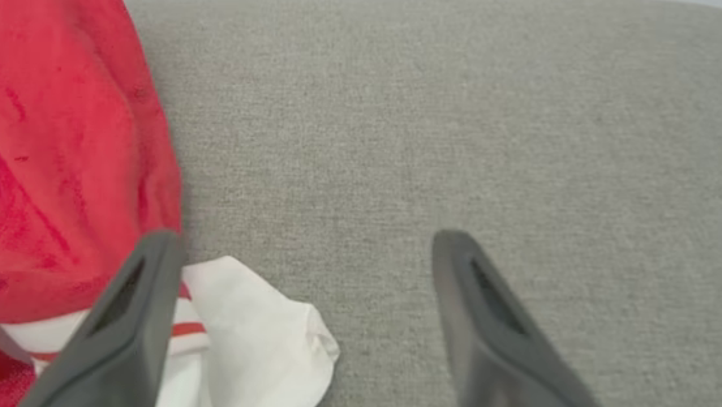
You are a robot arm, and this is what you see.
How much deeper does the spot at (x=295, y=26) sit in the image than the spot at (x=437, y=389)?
~165 mm
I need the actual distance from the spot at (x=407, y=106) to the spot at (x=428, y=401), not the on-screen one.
~152 mm
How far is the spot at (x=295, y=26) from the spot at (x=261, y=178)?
~138 mm
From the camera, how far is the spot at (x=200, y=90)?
~312 mm
